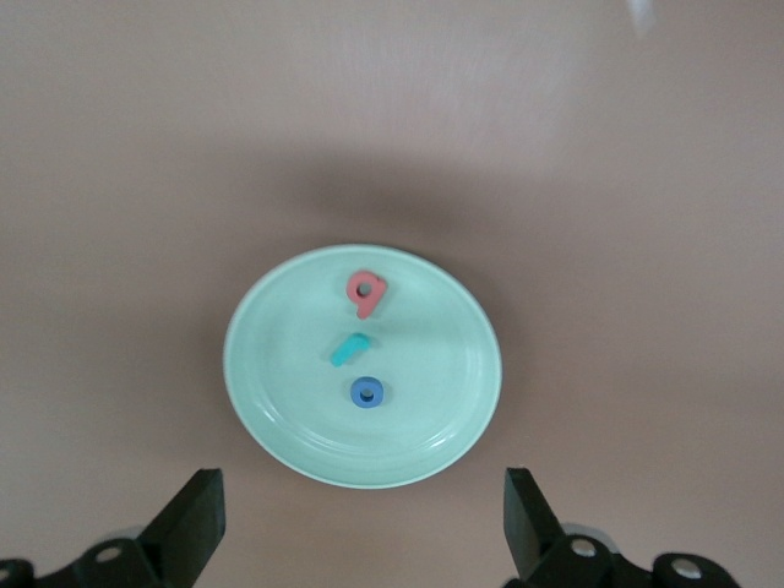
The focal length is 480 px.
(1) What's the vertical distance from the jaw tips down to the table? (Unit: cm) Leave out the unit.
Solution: 19.2
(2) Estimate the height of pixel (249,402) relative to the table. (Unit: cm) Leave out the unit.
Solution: 2.0
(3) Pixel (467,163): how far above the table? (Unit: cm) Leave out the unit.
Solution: 0.0
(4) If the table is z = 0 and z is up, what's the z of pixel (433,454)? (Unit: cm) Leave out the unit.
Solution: 1.9
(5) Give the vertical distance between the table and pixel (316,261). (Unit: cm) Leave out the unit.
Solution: 1.8
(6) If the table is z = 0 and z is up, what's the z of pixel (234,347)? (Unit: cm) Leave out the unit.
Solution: 2.3
